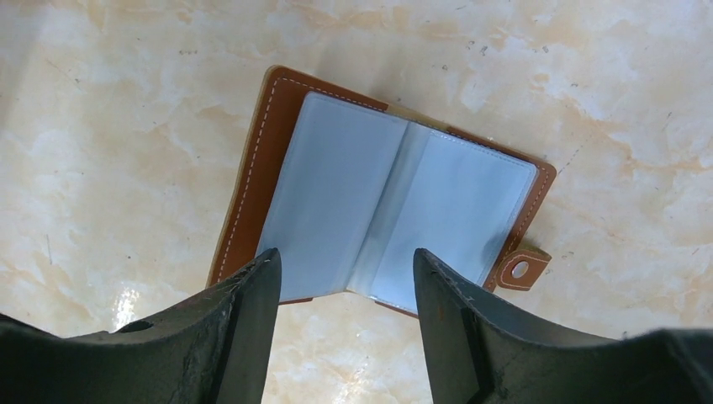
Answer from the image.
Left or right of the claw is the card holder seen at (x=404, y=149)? right
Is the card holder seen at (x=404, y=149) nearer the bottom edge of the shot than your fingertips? no
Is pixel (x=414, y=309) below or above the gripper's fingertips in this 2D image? below
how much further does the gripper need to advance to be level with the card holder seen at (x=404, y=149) 5.0cm
